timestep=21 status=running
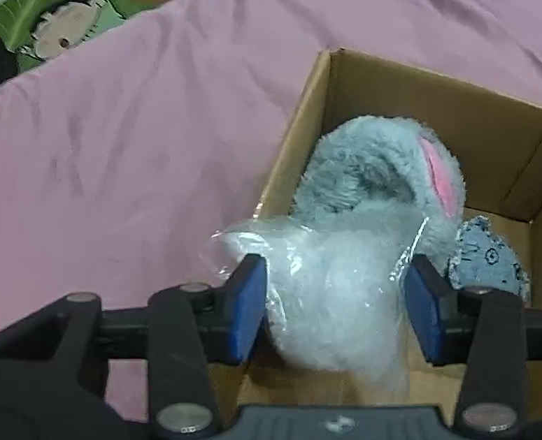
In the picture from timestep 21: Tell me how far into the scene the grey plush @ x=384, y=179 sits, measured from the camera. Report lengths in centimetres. 22.7
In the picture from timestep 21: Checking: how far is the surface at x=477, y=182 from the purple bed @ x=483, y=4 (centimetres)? 22.2
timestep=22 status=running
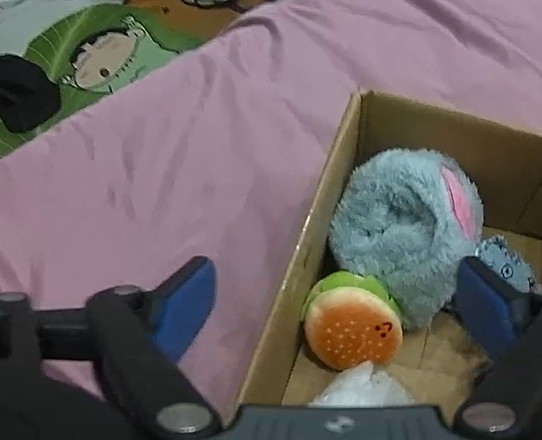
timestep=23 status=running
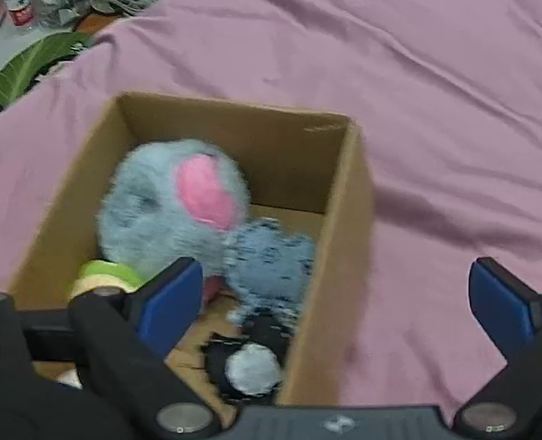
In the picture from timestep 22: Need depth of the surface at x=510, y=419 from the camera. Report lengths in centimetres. 6.0
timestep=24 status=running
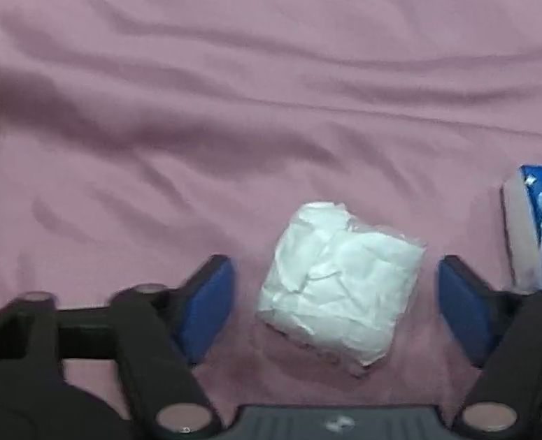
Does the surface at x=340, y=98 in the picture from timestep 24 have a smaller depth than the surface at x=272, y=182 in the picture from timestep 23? Yep
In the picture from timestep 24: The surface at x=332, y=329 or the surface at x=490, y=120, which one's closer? surface at x=332, y=329
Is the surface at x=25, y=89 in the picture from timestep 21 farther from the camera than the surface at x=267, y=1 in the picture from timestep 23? Nope
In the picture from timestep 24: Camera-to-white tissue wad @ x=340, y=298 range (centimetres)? 13.4
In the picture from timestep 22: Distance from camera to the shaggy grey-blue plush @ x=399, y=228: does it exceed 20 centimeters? Yep
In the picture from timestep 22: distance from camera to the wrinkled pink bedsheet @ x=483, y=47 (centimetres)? 42.1
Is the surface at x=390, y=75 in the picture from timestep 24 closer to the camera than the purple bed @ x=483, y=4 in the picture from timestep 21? Yep
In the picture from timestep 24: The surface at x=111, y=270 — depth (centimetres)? 17.2
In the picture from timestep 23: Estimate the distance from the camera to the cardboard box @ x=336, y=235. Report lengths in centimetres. 22.9
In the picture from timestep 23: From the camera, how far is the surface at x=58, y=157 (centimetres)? 38.8
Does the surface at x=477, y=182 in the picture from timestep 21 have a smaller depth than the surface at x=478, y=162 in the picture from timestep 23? Yep
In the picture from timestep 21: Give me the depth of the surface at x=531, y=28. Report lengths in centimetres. 39.5
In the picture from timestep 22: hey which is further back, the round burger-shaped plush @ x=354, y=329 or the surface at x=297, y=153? surface at x=297, y=153
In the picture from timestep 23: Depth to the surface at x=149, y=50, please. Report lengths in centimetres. 43.0
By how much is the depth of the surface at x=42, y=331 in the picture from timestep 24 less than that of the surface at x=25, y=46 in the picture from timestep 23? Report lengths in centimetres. 105.3
